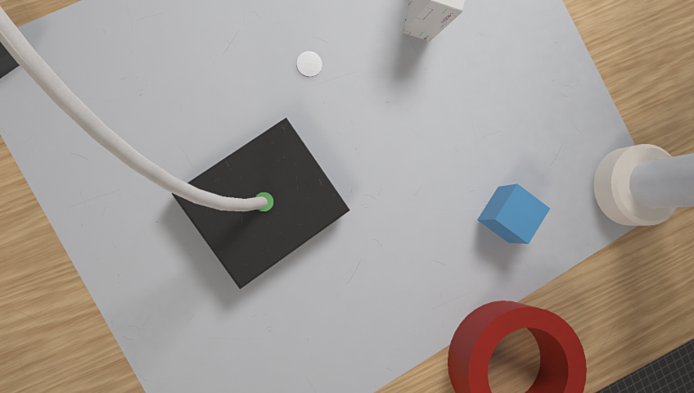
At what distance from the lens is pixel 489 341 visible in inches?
20.13

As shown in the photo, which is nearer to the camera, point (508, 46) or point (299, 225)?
point (299, 225)

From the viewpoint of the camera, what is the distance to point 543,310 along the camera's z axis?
1.715ft

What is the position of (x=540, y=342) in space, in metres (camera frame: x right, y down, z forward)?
(0.183, 0.138, 0.564)

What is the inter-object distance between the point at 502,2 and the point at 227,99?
28.3cm

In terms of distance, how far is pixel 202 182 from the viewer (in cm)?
48.9

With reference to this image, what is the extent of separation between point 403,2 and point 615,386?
136.7cm

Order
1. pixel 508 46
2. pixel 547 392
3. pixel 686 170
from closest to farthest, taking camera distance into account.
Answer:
1. pixel 686 170
2. pixel 547 392
3. pixel 508 46

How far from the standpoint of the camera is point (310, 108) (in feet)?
1.770

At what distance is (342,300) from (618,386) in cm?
131.1

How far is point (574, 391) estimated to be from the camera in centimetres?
52.5

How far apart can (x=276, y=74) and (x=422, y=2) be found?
142mm

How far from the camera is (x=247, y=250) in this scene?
1.619ft

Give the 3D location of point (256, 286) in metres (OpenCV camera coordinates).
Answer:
(-0.079, 0.079, 0.522)

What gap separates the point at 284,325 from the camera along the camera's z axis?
0.525 metres

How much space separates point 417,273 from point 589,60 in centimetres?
27.6

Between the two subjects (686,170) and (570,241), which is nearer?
(686,170)

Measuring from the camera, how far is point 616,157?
56.9 cm

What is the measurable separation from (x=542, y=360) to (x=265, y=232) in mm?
291

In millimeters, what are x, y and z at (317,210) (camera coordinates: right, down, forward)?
(-25, 11, 507)

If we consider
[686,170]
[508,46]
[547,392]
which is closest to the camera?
[686,170]

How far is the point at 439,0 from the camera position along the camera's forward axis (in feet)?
1.585
